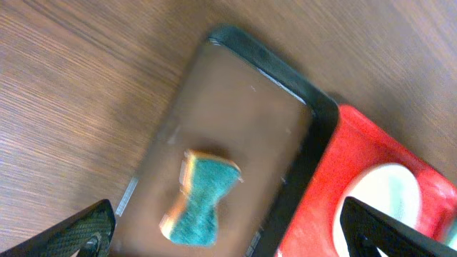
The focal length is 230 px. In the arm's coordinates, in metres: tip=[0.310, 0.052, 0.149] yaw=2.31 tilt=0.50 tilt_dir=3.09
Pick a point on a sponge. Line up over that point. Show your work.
Sponge: at (189, 225)
Spot straight below the gripper: (173, 144)
Error right in the picture ≈ 0.011 m
Error up in the picture ≈ -0.080 m
Picture right, in the arm's axes = (cos(yaw), sin(yaw)) = (cos(2.31), sin(2.31)) = (-0.674, 0.739)
Picture up, in the arm's axes = (-sin(yaw), cos(yaw)) = (-0.739, -0.674)
Move = error right × picture right + error up × picture up = 0.011 × (-0.674, 0.739) + (-0.080) × (-0.739, -0.674) = (0.052, 0.062) m
Goal = tip + move = (0.310, 0.052) + (0.052, 0.062) = (0.362, 0.114) m
Length of the move = √(0.052² + 0.062²) = 0.081 m
Lined up to begin with (within 0.02 m)? 0.081 ≥ 0.02, so no
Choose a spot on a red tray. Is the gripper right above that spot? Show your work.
Red tray: at (362, 147)
Spot straight below the gripper: (173, 144)
Error right in the picture ≈ 0.288 m
Error up in the picture ≈ -0.023 m
Picture right, in the arm's axes = (cos(yaw), sin(yaw)) = (cos(2.31), sin(2.31)) = (-0.674, 0.739)
Picture up, in the arm's axes = (-sin(yaw), cos(yaw)) = (-0.739, -0.674)
Move = error right × picture right + error up × picture up = 0.288 × (-0.674, 0.739) + (-0.023) × (-0.739, -0.674) = (-0.177, 0.228) m
Goal = tip + move = (0.310, 0.052) + (-0.177, 0.228) = (0.133, 0.280) m
Length of the move = √((-0.177)² + 0.228²) = 0.289 m
Lined up (within 0.02 m)? 0.289 ≥ 0.02, so no
